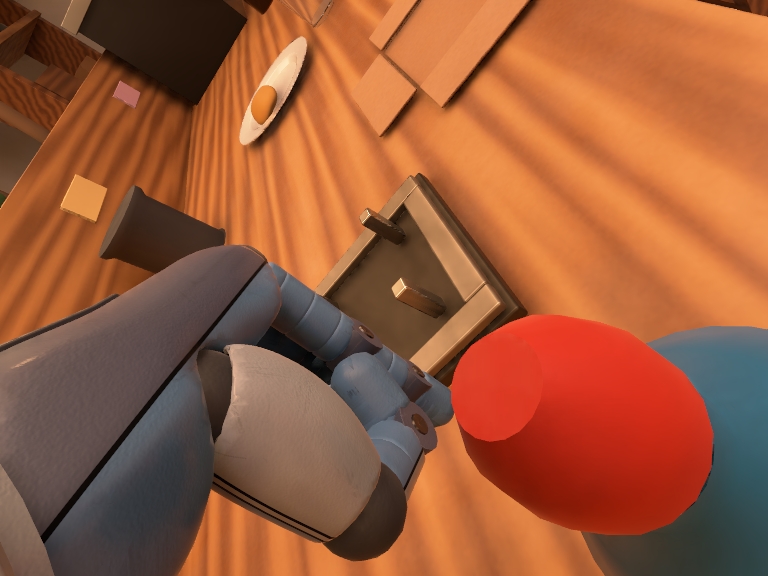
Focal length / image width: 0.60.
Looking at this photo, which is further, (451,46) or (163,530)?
(451,46)

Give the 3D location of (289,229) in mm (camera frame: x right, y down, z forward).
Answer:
(-120, -74, 600)

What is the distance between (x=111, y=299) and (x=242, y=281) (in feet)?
0.081

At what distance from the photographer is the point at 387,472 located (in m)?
0.095

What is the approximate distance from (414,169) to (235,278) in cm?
35.5

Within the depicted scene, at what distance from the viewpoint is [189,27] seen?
143.1 cm

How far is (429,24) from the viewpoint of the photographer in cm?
51.3

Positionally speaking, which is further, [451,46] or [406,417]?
[451,46]

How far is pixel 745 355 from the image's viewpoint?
72mm

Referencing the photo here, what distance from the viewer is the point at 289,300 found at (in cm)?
12.2

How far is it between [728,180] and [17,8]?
3450 millimetres

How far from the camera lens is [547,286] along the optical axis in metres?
0.279

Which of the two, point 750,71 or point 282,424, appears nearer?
point 282,424

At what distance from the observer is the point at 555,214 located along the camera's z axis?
295 millimetres

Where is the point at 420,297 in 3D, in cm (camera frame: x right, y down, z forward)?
(2.3, 0.6, 30.2)

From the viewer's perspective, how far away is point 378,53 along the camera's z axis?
1.963 feet

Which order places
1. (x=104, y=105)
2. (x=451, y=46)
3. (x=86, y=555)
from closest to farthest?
(x=86, y=555), (x=451, y=46), (x=104, y=105)

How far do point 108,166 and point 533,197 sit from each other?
102.8cm

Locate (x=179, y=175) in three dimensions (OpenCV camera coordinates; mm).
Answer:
(-527, -290, 1217)

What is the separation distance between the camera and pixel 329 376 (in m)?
0.139

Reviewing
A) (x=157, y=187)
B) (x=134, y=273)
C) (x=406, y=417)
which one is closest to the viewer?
(x=406, y=417)

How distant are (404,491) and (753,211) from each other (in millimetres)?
214

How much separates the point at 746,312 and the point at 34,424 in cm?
24.3
